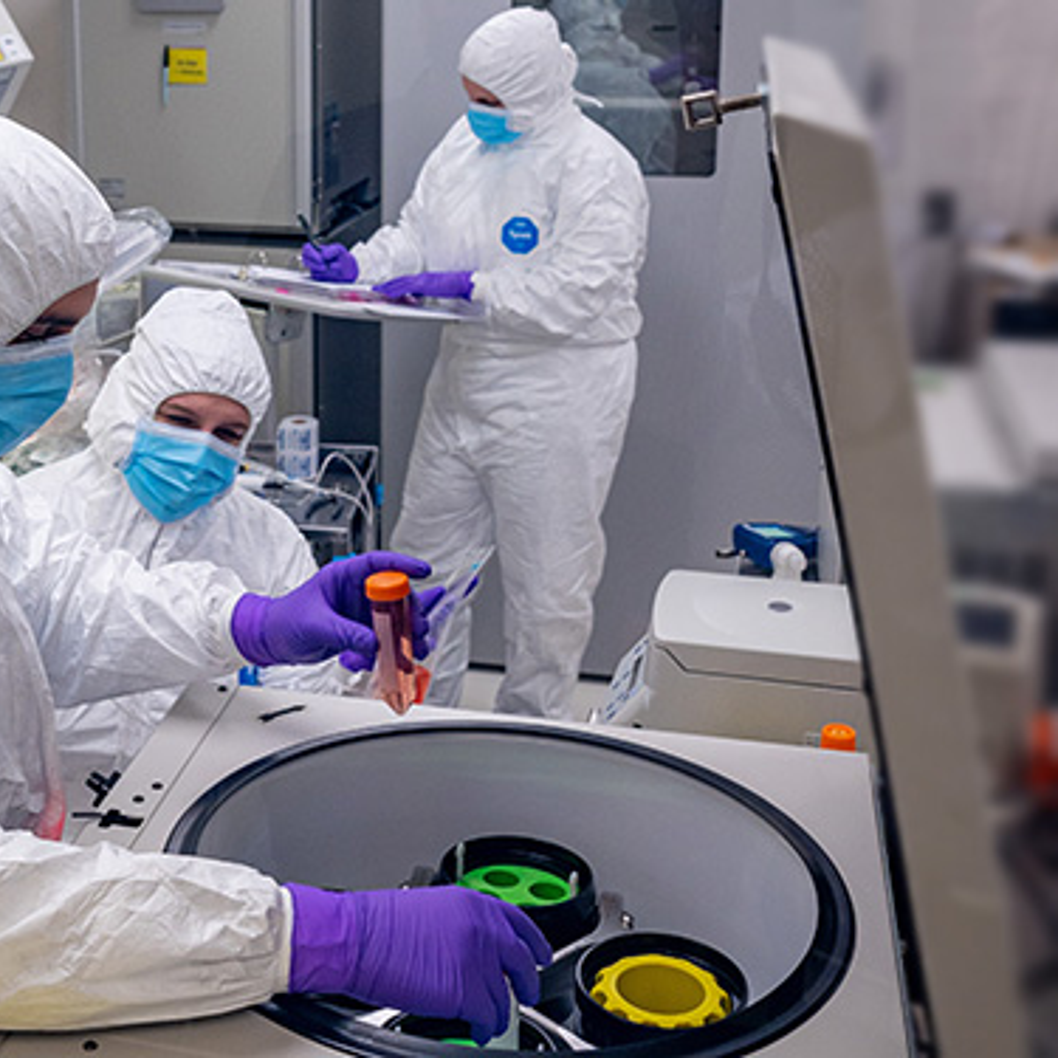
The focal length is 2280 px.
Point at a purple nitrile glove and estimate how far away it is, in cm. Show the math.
Pixel: (418, 952)
Endpoints: (294, 935), (548, 963)
Span in the image = sqrt((548 - 294)**2 + (963 - 935)**2) = 256 px
Real span ~ 16.5 cm
Depth = focal length * real span / span in the image = 2280 * 16.5 / 256 = 147.0 cm
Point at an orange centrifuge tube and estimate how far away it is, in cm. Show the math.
Pixel: (393, 639)
Endpoints: (387, 571), (399, 715)
Span in the image = sqrt((399 - 387)**2 + (715 - 571)**2) = 144 px
Real span ~ 11.3 cm
Depth = focal length * real span / span in the image = 2280 * 11.3 / 144 = 178.9 cm
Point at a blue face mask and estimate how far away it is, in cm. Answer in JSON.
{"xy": [4, 402], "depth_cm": 168.4}
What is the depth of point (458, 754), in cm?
173.4
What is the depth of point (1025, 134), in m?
0.797
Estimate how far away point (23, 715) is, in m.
1.791
